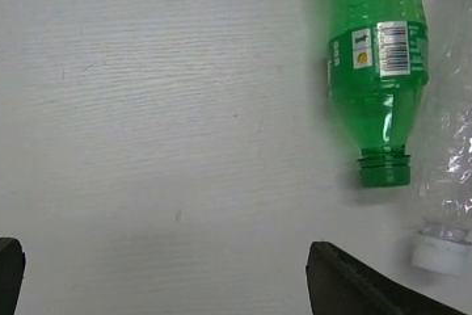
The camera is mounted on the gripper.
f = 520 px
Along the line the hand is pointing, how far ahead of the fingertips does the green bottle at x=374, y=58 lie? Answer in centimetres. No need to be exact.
~17 cm
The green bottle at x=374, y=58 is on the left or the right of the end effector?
right
